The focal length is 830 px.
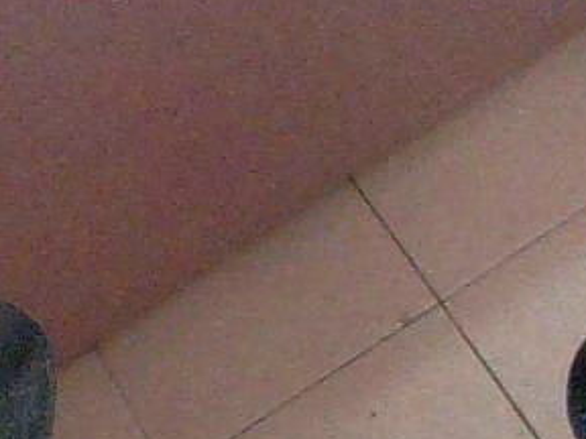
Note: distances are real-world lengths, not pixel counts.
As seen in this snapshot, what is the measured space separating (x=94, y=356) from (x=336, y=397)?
0.797 feet

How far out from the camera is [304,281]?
30.72 inches

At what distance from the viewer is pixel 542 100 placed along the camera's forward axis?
79.3 cm

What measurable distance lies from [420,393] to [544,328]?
0.124 m

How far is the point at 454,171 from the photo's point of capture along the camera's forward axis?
0.785 m

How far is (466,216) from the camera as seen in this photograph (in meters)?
0.771

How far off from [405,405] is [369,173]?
22.3cm

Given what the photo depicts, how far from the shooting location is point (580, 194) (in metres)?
0.761

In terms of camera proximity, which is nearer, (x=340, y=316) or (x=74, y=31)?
(x=74, y=31)

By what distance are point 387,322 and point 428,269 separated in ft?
0.203

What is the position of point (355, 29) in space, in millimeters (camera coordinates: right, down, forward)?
(40, -121, 544)

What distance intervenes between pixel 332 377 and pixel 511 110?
303mm

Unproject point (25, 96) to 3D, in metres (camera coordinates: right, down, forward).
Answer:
(-0.131, -0.059, 0.406)

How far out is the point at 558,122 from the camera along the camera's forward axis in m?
0.785

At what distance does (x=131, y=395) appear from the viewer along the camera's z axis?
778 mm

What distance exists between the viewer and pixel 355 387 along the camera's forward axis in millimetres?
744

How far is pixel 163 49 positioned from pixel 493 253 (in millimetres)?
422

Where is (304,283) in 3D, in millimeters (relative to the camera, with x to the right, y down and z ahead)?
(11, 63, 780)

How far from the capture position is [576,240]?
0.750 metres
